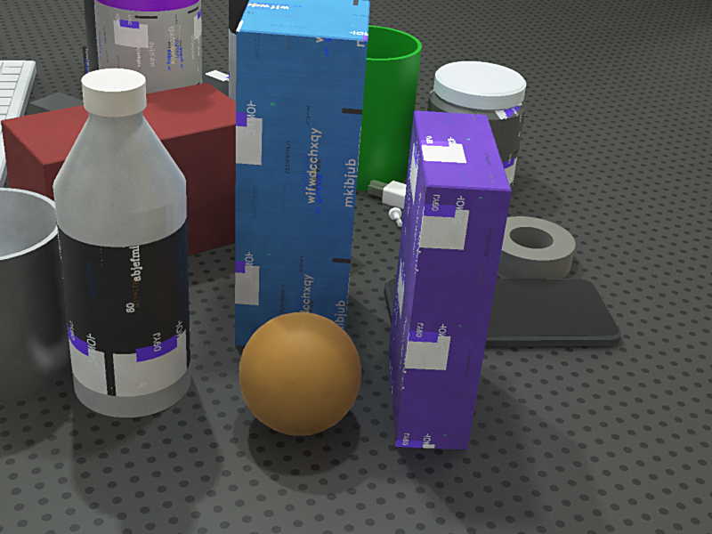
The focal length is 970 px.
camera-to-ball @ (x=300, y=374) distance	497 mm.
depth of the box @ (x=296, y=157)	534 mm.
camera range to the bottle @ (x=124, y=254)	485 mm.
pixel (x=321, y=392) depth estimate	500 mm.
